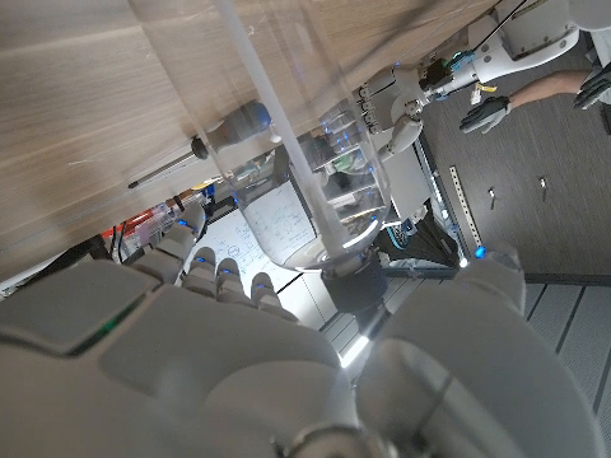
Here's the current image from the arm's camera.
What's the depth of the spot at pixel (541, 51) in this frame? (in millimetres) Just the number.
366
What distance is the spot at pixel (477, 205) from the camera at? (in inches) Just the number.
83
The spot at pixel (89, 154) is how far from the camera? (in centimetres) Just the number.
26
